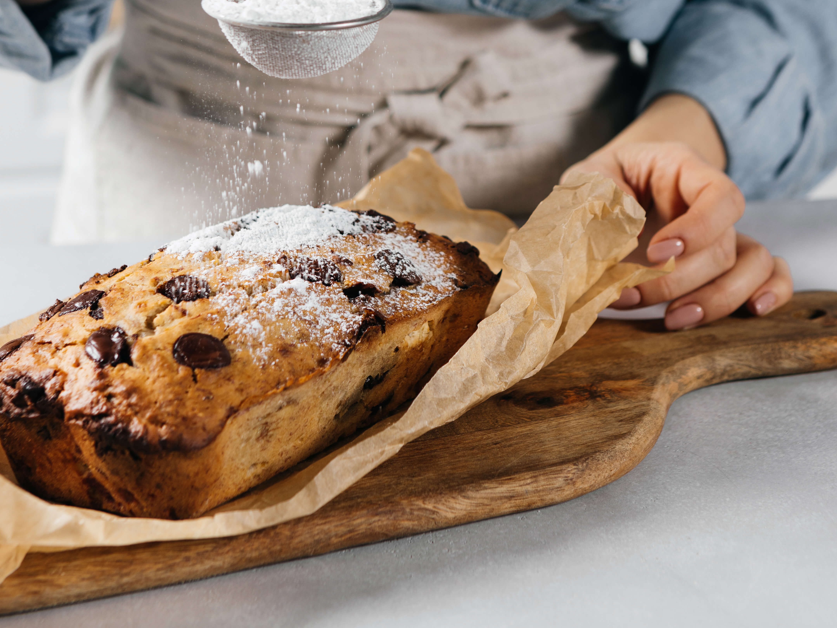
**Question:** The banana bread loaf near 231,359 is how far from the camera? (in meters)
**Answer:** ~0.590 meters

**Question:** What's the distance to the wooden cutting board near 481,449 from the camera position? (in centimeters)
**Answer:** ~60.7 centimeters

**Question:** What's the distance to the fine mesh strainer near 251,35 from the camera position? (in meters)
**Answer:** ~0.648 meters

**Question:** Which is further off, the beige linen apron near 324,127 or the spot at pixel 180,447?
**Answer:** the beige linen apron near 324,127

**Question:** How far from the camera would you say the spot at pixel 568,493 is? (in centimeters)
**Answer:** ~59.0 centimeters

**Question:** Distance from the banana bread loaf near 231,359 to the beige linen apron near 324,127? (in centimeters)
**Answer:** ~30.3 centimeters

